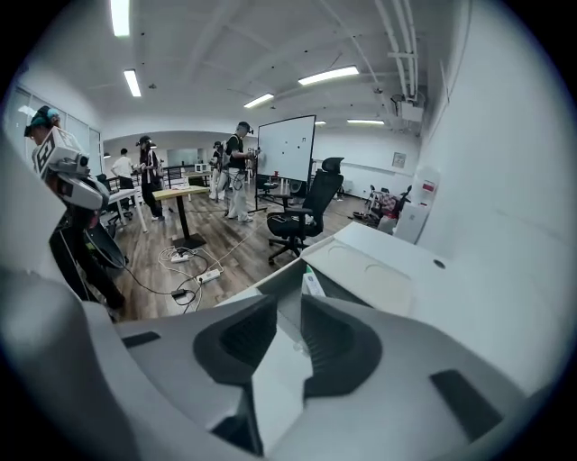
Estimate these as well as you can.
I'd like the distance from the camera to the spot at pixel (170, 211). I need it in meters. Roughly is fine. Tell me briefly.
Looks like 2.6 metres.

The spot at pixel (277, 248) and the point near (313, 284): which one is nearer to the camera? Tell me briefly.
The point near (313, 284), it seems.

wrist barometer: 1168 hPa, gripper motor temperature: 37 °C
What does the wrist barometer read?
1168 hPa

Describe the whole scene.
A wide fisheye view shows a white-walled room with a wood-look floor and bright ceiling lights, with the dark jaws of a gripper in the foreground. Several people stand on the left and in the middle, some wearing caps, near tables and a large board on a stand. A black office chair sits by a white work surface, and cables and power strips lie on the floor.

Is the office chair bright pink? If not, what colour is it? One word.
Black

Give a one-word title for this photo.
Workspace

